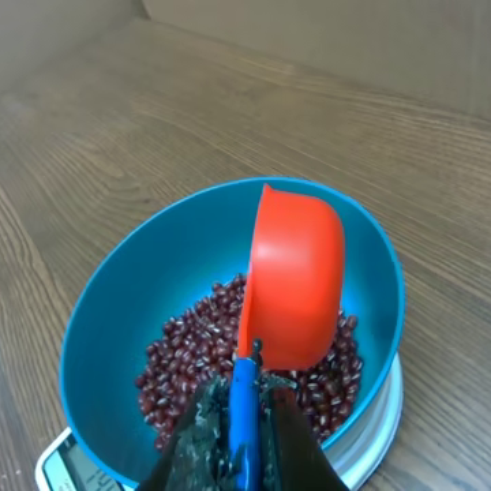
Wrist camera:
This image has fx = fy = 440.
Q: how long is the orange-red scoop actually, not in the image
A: 2.3 inches
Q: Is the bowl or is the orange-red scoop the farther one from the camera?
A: the bowl
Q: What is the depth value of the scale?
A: 10.7 inches
